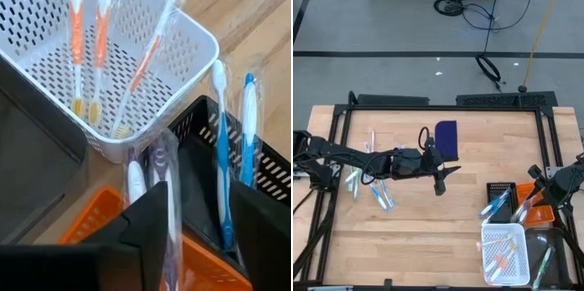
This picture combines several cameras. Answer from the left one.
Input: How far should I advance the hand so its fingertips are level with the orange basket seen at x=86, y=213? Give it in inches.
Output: 3.0 inches.
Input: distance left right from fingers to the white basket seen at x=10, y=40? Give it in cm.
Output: 18.2 centimetres left.
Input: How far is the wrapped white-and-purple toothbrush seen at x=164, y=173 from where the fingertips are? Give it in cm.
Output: 9.2 centimetres.
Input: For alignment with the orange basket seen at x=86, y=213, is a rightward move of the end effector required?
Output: No.
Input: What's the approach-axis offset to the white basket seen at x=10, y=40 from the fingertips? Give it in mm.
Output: 198 millimetres.
